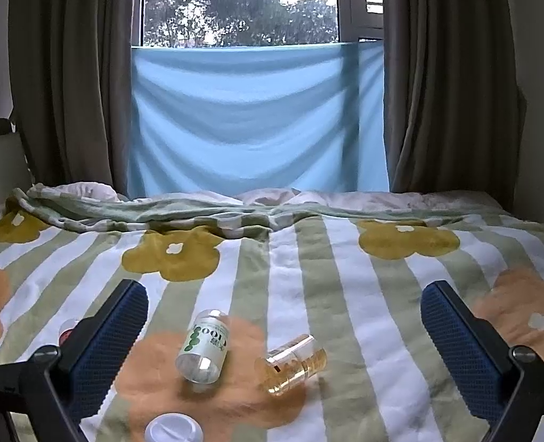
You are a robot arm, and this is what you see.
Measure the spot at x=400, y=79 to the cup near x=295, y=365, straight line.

40.9in

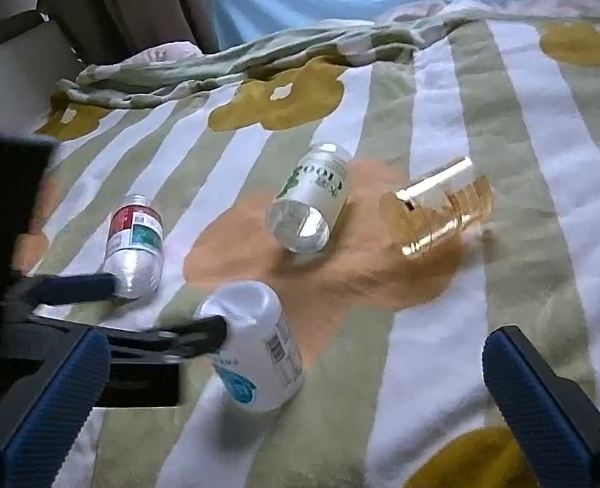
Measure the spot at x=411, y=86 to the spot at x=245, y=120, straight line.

10.2in

